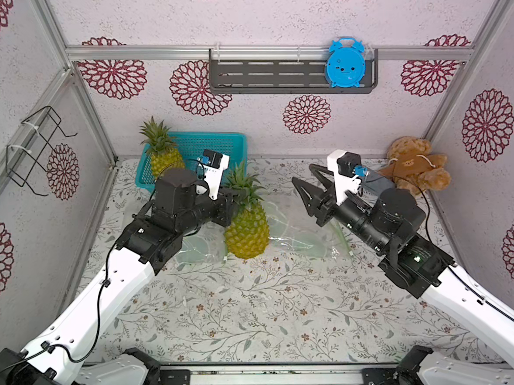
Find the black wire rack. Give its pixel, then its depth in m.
(18, 160), 0.734 m
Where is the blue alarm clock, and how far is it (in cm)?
(346, 64), 90.2 cm
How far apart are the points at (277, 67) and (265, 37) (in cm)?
8.9
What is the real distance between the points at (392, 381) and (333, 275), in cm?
28.4
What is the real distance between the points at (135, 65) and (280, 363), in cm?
93.3
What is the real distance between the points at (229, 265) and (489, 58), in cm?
95.8
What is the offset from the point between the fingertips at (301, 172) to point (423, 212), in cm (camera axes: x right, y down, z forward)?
15.5, 6.8, -16.1
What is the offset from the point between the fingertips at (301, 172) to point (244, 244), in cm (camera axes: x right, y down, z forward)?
-11.5, 16.5, 12.4
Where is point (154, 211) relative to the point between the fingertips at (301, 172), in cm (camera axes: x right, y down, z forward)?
-26.1, 7.1, -9.1
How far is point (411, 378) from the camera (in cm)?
65.9
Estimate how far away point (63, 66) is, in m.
0.958
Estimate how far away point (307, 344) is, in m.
0.820
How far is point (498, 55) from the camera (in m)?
0.899
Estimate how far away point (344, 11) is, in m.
0.882
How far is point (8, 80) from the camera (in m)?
0.751
